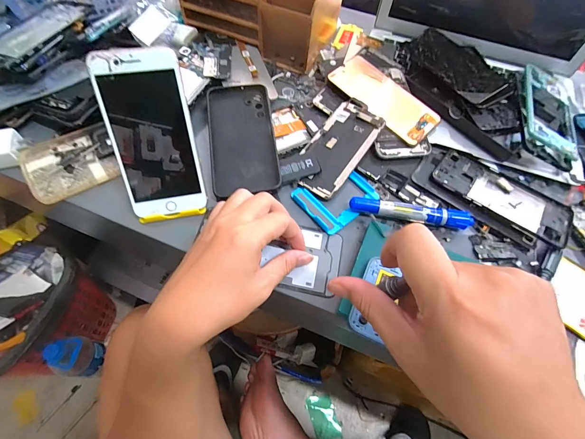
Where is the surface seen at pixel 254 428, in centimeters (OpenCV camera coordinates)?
(-6.3, 35.0, 51.0)

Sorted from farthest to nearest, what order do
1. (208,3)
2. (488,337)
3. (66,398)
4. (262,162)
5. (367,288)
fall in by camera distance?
(66,398)
(208,3)
(262,162)
(367,288)
(488,337)

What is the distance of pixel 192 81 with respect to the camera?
0.402 m

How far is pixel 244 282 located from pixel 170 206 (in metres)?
0.137

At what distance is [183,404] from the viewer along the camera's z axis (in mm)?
284

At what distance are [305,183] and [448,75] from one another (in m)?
0.267

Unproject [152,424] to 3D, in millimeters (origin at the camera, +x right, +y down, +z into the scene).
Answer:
(-123, 180, 267)

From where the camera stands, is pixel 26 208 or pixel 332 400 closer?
pixel 26 208

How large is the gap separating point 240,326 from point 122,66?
641 mm

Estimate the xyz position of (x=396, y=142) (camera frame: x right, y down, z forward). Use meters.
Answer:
(0.135, -0.099, 0.392)

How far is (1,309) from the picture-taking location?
2.037 feet

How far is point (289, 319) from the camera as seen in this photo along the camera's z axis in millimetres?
773

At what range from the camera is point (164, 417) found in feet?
0.883

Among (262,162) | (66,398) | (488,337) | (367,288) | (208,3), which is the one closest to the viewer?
(488,337)

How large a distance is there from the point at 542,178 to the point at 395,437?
789 millimetres

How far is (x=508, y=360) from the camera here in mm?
143

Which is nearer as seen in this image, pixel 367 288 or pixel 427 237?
pixel 427 237

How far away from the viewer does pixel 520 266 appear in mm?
326

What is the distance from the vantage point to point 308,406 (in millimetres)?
876

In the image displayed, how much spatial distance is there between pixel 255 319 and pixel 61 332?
45.0 cm

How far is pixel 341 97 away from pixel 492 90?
20.4 centimetres

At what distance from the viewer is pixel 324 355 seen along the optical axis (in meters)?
0.755
